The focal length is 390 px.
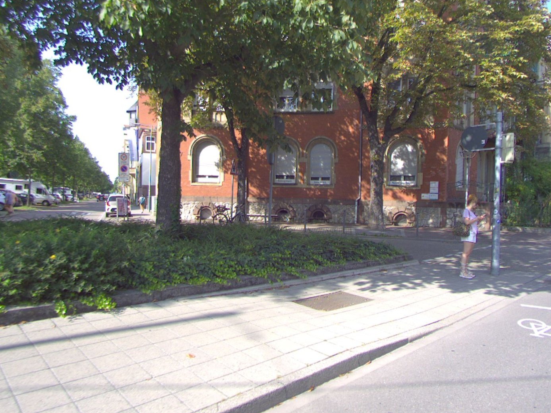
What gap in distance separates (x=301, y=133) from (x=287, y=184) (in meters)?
2.92

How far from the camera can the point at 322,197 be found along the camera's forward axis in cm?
2231

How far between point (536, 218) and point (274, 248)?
752 inches

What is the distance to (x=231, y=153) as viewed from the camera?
19.1 m

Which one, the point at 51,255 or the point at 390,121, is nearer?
the point at 51,255

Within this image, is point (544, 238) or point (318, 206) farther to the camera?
point (318, 206)

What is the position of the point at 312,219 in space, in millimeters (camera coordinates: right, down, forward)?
(2102, 719, 22369)

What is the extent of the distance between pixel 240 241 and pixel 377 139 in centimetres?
1250

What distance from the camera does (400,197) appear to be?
2132cm

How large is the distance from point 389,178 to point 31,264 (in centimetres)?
1932

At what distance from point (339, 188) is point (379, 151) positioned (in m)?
4.33

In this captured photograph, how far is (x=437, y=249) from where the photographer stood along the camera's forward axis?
40.6ft

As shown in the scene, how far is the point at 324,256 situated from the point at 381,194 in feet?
37.6

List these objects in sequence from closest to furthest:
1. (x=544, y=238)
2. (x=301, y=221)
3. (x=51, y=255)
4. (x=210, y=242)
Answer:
(x=51, y=255)
(x=210, y=242)
(x=544, y=238)
(x=301, y=221)

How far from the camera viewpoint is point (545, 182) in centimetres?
2389

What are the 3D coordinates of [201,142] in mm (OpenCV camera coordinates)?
(-4275, -3556, 22587)

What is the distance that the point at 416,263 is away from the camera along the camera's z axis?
9756mm

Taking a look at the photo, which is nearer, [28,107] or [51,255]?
[51,255]

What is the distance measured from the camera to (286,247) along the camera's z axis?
24.2ft

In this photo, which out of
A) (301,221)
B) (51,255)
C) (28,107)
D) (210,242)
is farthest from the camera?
(28,107)

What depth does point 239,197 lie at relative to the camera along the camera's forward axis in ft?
64.0

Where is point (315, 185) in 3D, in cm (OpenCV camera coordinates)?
(226, -116, 2239)

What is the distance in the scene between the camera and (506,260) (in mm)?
10414
